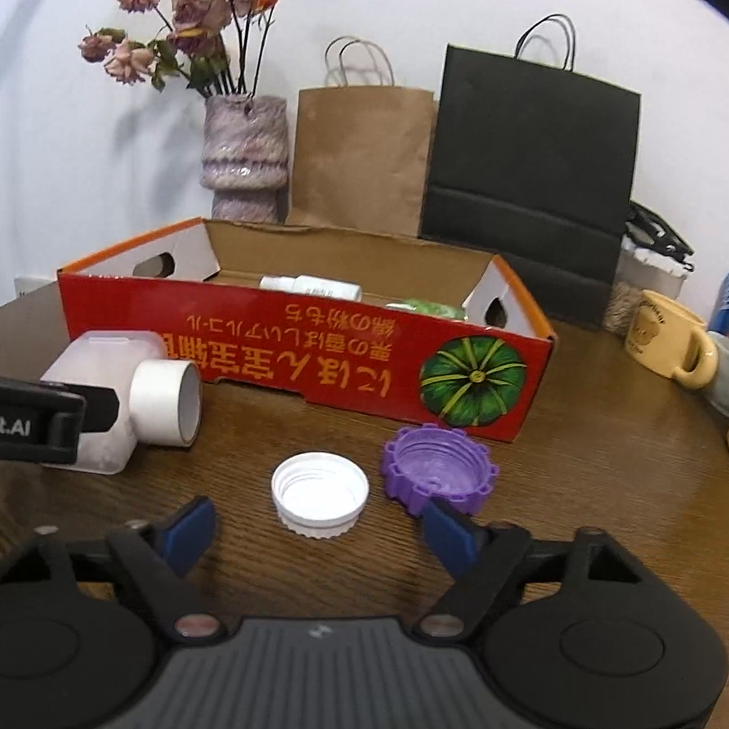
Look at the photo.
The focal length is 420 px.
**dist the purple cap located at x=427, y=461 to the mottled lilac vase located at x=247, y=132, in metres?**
Around 0.526 m.

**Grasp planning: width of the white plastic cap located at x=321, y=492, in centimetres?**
Around 3.9 cm.

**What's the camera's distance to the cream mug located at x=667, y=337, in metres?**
Around 0.343 m.

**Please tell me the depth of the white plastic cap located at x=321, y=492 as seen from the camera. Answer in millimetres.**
Around 169 mm.

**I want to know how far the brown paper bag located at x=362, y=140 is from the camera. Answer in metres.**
Around 0.491 m.

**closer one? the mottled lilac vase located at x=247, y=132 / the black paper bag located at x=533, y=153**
The black paper bag.

